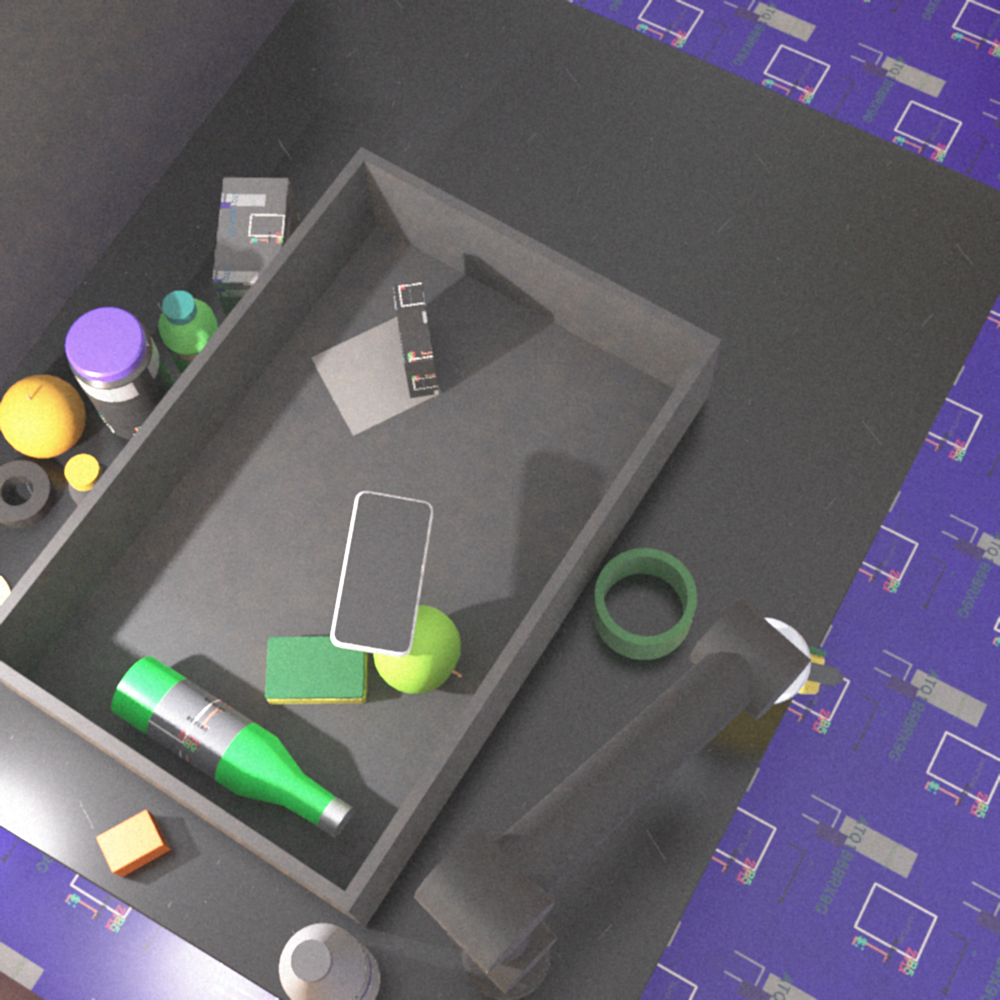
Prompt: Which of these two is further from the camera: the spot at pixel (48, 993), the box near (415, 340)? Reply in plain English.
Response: The spot at pixel (48, 993) is farther.

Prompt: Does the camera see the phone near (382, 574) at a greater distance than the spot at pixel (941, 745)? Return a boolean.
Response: false

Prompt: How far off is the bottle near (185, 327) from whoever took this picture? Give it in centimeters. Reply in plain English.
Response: It's roughly 141 centimetres from the lens.

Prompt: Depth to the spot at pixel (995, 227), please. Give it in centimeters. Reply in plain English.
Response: Maybe 155 centimetres.

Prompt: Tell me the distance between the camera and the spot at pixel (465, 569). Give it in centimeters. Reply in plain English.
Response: The spot at pixel (465, 569) sits about 142 centimetres away.

